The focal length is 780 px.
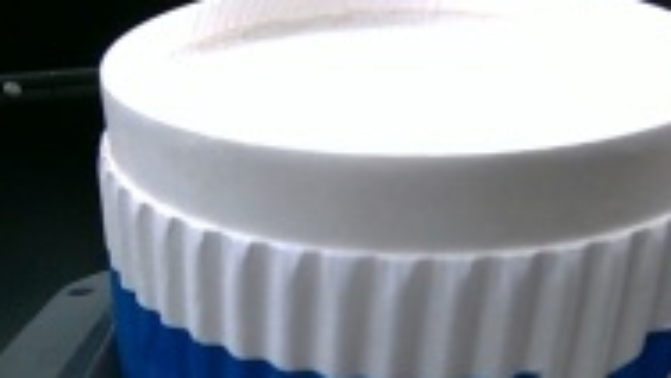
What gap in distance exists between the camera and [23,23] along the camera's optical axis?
1.114 metres

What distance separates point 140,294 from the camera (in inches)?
2.59

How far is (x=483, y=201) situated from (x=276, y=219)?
1.5 cm

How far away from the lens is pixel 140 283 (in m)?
0.065

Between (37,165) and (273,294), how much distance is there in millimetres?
1173

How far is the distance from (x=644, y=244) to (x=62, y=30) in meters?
1.185

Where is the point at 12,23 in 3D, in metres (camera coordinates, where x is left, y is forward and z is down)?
(0.452, 1.106, -0.230)

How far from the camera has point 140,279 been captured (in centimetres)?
6.5

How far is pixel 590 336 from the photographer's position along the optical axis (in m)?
0.060

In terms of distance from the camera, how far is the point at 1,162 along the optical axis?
44.10 inches

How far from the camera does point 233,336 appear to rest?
6.0 centimetres

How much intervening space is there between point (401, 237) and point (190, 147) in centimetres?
1.7

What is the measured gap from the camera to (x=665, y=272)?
0.203ft

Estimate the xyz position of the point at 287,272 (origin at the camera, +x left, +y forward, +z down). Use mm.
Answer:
(4, 57, 6)

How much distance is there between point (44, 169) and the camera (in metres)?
1.150

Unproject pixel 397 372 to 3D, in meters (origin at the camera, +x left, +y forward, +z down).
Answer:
(-0.005, 0.058, 0.014)

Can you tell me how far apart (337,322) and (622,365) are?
0.024m
